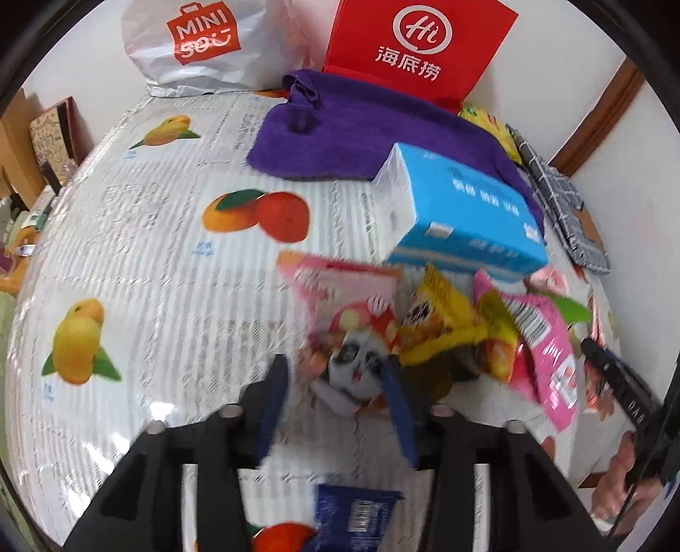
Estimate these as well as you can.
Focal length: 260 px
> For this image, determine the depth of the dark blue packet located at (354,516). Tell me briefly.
The dark blue packet located at (354,516) sits about 0.111 m away.
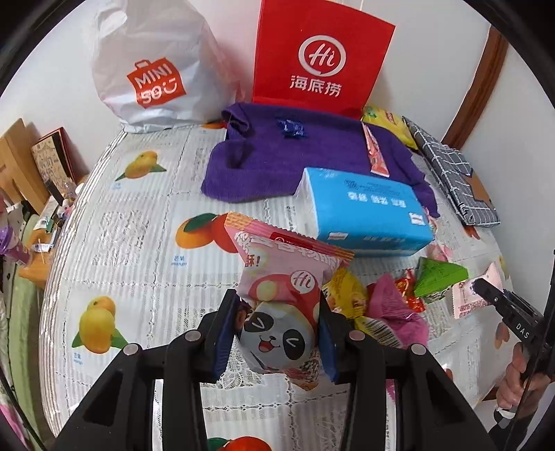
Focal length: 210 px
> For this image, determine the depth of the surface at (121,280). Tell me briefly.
The surface at (121,280) sits about 0.183 m away.
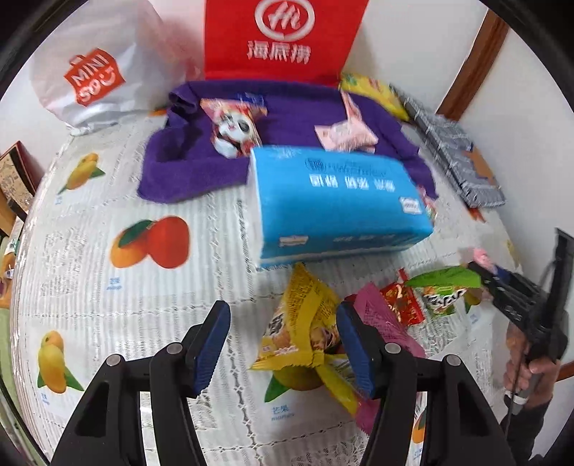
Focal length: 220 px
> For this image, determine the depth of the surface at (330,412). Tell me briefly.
The surface at (330,412) sits about 0.134 m away.
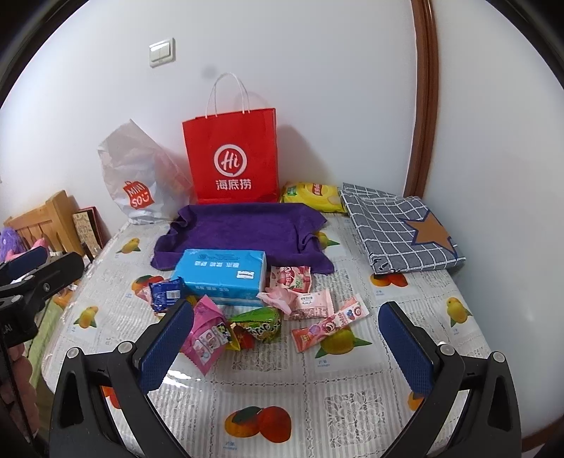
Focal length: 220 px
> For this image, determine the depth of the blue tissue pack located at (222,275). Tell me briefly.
The blue tissue pack located at (222,275) sits about 0.330 m away.
